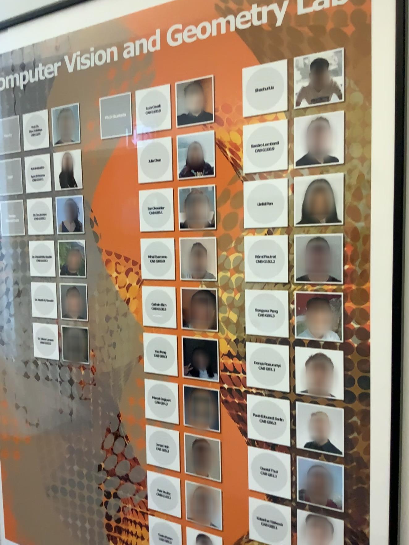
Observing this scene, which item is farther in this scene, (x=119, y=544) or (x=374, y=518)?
(x=119, y=544)

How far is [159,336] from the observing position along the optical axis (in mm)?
906

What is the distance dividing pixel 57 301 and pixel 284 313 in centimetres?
50

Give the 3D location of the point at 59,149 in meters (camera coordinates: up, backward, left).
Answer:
(0.25, -1.00, 0.29)

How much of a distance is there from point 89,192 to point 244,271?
1.19 feet

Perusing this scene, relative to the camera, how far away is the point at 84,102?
0.96 meters

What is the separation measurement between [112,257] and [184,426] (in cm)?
34

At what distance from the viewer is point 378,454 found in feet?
2.37

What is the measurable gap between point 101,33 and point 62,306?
54 centimetres

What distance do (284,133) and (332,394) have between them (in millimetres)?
408

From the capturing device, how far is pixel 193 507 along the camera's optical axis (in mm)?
895

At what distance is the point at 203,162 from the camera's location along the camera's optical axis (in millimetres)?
834

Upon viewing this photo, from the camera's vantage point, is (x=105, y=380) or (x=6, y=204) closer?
(x=105, y=380)

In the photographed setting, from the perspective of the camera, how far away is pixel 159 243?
2.92ft

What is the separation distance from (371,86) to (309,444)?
1.79 ft

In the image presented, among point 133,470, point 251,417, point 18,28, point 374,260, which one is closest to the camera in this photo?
point 374,260

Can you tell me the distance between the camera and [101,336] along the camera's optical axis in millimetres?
976

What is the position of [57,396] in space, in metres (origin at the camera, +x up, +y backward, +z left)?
(-0.26, -1.05, 0.31)

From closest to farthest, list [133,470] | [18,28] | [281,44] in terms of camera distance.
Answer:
[281,44], [133,470], [18,28]

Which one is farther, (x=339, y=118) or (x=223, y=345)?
(x=223, y=345)

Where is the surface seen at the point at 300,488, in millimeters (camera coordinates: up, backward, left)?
(-347, -791, -153)

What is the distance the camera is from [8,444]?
1155mm

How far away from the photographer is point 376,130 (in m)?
0.69
